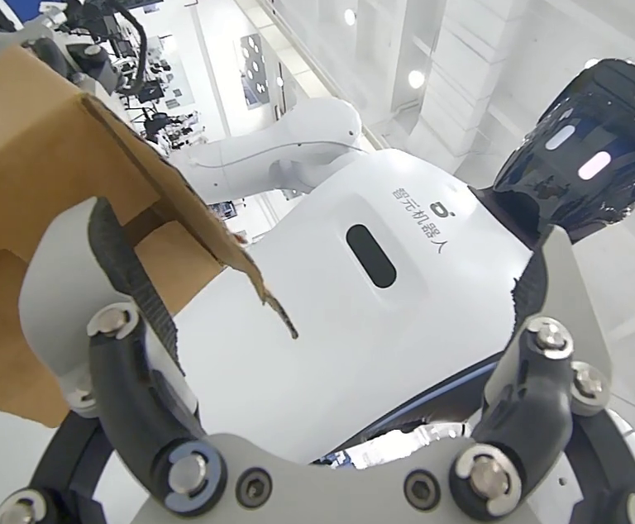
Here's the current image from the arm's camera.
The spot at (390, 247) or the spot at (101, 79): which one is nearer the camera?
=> the spot at (101, 79)
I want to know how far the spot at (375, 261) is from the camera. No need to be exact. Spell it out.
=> thirty-six centimetres
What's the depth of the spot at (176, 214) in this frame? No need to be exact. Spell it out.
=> thirteen centimetres
